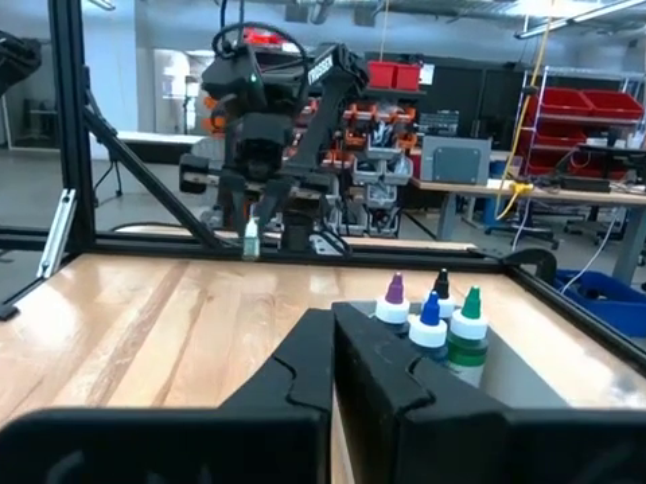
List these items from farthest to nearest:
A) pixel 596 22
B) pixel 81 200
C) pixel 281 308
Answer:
pixel 596 22, pixel 81 200, pixel 281 308

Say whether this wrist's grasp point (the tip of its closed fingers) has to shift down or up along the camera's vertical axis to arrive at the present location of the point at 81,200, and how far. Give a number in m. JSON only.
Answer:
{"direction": "up", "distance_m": 0.085}

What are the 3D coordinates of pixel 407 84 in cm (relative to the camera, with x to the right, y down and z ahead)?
(41.4, -79.1, 221.4)

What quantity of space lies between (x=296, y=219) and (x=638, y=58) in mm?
5552

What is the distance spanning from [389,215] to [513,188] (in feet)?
2.10

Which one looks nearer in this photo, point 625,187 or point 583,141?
point 625,187

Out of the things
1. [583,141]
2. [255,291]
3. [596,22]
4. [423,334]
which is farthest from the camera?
[596,22]

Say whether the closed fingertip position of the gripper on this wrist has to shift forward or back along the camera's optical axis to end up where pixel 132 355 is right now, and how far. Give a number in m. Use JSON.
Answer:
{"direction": "forward", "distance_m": 0.317}

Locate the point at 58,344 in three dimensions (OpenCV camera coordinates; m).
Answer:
(-0.277, 0.108, 0.430)

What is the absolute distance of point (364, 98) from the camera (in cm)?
222.0

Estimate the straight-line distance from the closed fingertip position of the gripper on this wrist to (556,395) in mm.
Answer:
263

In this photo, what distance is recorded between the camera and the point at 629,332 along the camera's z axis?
2472mm

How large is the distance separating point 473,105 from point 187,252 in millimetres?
3910

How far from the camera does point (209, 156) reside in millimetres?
504

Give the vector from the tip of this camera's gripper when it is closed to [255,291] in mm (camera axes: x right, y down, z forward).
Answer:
(-99, 50, 501)

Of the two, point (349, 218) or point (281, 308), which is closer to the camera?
point (281, 308)

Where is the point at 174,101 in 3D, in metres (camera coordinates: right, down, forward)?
(-1.616, -1.521, 4.584)

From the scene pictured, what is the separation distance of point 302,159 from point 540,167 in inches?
141.91

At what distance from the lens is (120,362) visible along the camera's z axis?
0.41 metres

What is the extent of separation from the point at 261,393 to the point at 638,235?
3381mm

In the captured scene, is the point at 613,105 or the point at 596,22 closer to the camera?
the point at 613,105

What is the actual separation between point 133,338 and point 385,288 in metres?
0.37

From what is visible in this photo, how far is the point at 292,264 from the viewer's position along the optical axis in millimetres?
735

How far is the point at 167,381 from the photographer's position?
0.39m

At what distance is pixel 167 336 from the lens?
47.0 centimetres

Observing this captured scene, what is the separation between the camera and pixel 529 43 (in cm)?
467.5

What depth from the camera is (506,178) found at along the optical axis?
2441mm
